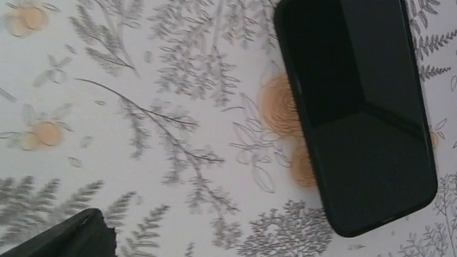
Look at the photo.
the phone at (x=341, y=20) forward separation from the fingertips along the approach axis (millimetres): 131
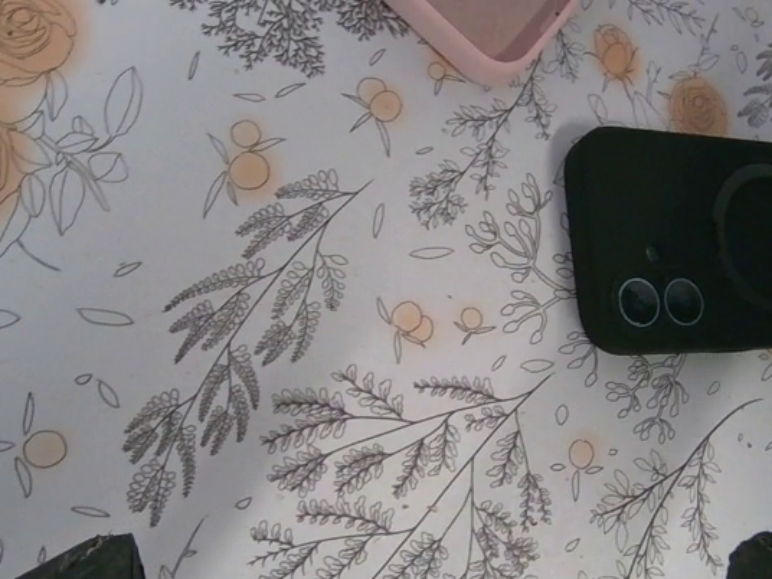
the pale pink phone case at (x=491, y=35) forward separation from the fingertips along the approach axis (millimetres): 155
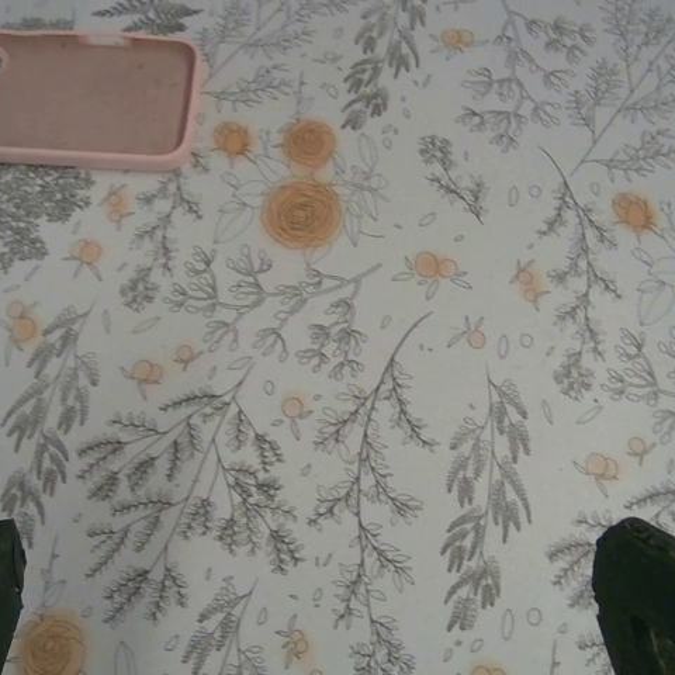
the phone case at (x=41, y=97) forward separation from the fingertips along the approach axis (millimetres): 269
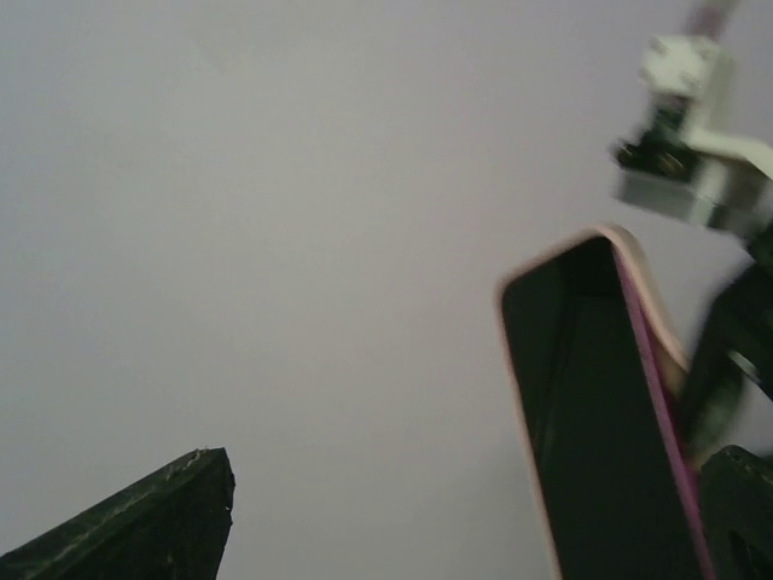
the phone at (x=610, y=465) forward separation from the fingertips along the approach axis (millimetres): 74
